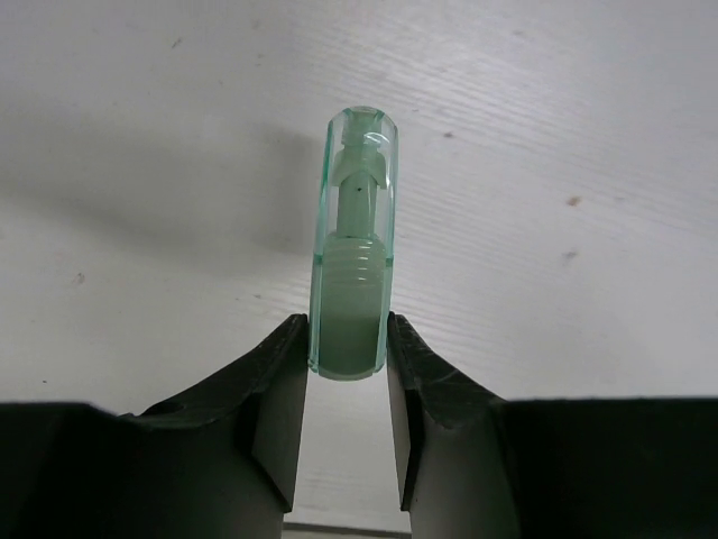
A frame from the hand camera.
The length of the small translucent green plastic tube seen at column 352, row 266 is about 77 millimetres.
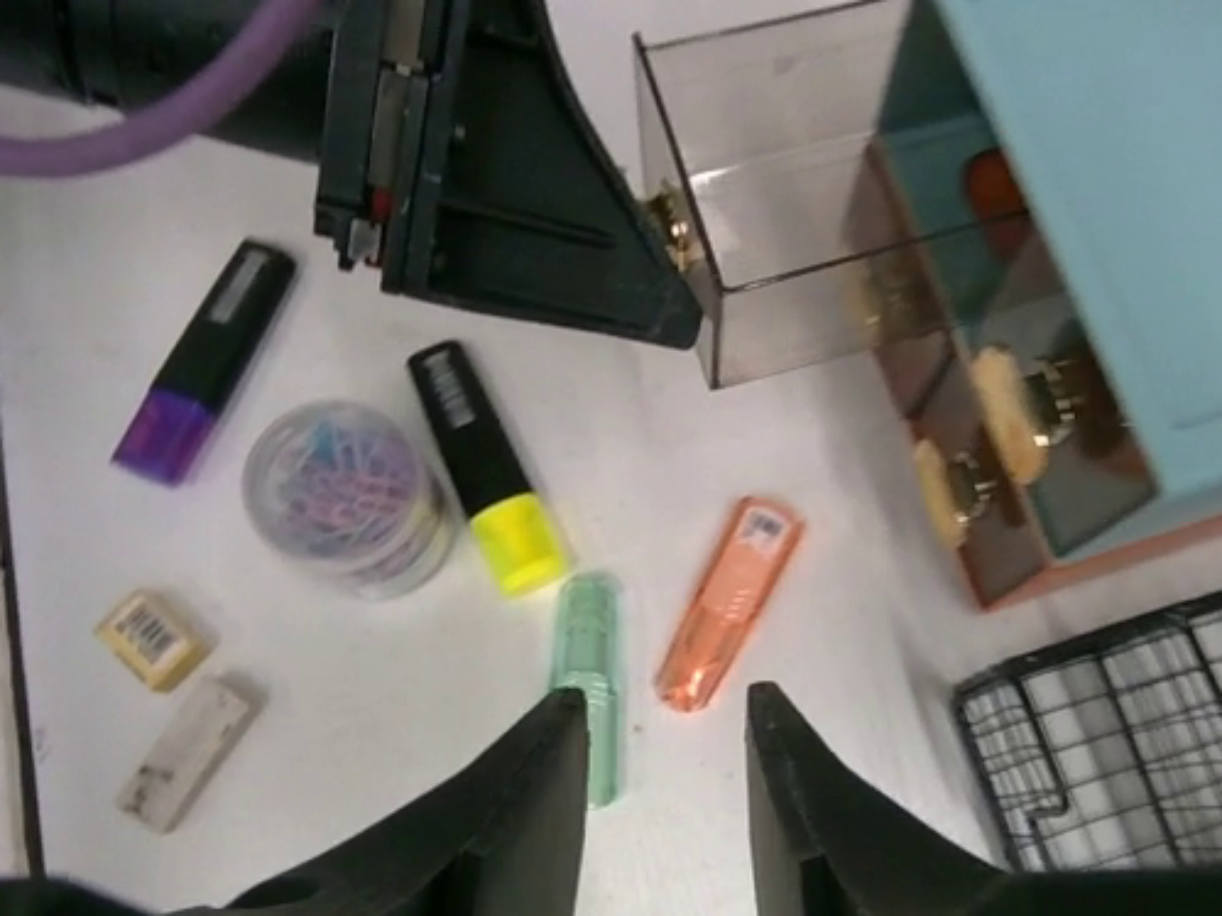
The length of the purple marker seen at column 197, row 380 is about 103 millimetres.
